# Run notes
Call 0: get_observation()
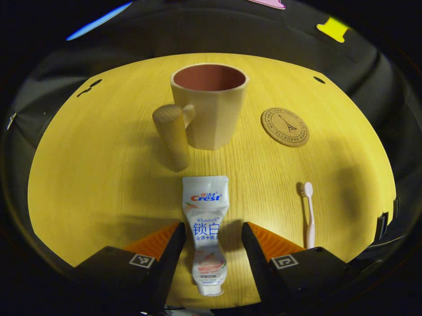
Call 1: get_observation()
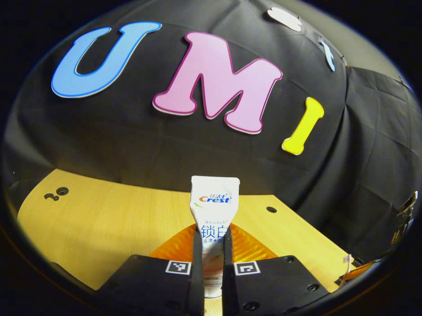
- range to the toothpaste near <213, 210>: 4.9 in
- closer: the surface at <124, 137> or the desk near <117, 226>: The desk near <117, 226>
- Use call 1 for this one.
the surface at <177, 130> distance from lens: 15.9 in
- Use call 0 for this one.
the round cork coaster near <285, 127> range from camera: 8.4 in
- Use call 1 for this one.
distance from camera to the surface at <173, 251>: 3.2 in
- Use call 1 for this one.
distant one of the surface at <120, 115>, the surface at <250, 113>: The surface at <250, 113>
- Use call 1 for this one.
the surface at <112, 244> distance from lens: 8.1 in
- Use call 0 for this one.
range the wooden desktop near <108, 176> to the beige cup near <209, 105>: 6.9 in
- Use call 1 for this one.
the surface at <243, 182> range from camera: 22.9 in
